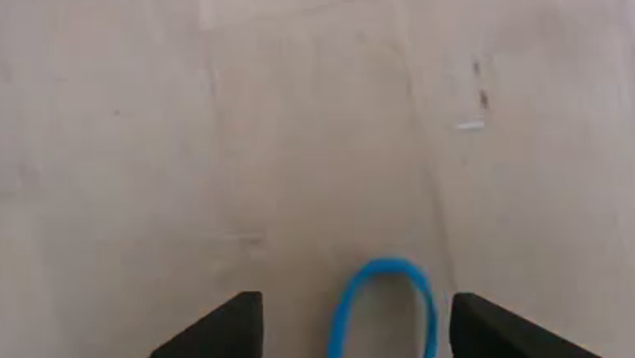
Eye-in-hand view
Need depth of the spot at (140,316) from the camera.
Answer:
About 4.8 in
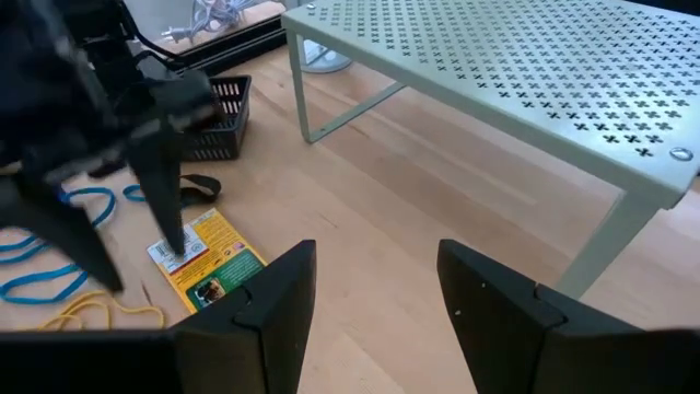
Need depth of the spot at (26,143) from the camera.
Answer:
About 7.7 in
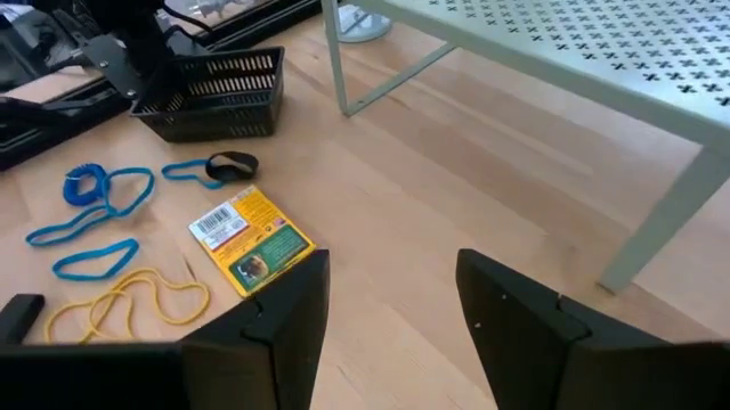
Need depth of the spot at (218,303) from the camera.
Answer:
About 11.7 in
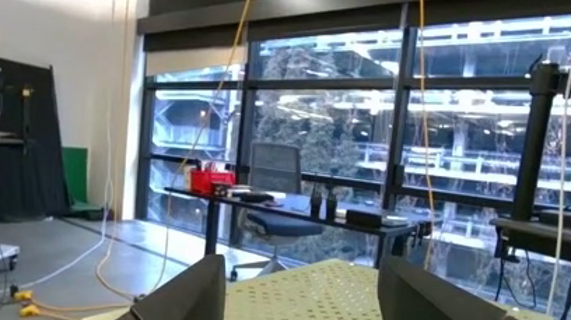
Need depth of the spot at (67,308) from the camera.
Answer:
About 101.9 in
